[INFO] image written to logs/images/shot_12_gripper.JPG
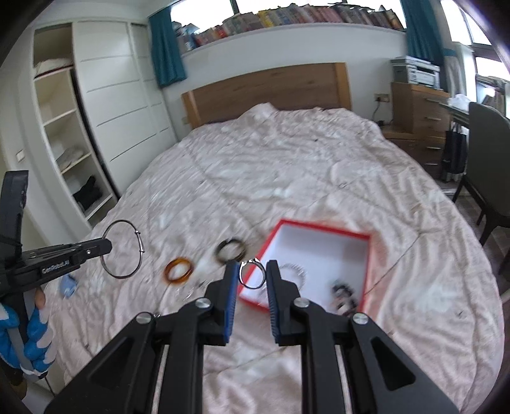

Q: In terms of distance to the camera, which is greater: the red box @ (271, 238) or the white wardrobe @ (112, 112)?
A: the white wardrobe
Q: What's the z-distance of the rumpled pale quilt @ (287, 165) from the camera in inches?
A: 29.4 in
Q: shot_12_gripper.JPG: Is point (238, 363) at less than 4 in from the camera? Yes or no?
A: no
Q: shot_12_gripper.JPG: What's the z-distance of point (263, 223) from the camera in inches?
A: 19.4 in
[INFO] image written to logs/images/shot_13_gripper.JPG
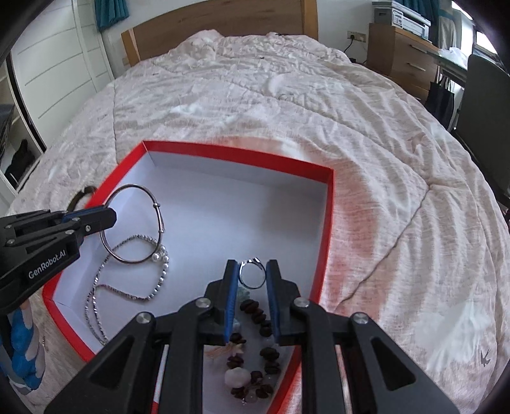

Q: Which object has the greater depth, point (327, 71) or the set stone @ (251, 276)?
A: point (327, 71)
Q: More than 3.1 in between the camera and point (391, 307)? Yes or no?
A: yes
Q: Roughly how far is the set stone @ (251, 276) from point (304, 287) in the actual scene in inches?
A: 1.5 in
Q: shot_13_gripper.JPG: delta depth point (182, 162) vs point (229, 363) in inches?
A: 3.7 in
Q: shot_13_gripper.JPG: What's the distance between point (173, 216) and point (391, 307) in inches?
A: 7.7 in
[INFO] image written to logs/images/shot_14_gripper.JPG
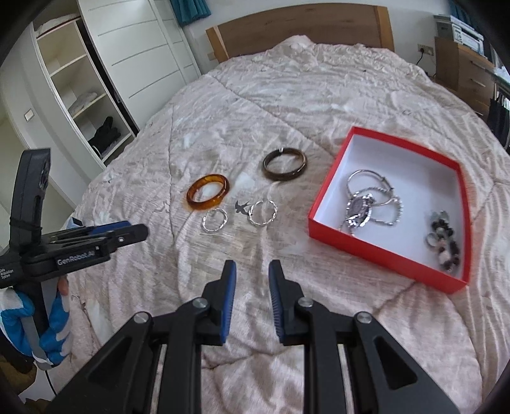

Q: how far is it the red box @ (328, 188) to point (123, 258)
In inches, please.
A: 13.9 in
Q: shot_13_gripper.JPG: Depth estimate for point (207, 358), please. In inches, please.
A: 4.1 in
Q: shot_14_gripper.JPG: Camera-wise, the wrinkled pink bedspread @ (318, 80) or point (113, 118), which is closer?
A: the wrinkled pink bedspread @ (318, 80)
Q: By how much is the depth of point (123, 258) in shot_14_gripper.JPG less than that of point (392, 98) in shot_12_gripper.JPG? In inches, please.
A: 37.1 in
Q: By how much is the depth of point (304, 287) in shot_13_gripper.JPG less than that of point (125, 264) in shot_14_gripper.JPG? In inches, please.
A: 6.3 in
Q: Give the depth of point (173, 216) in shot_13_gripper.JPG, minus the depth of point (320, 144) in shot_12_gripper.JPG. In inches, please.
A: -27.6 in
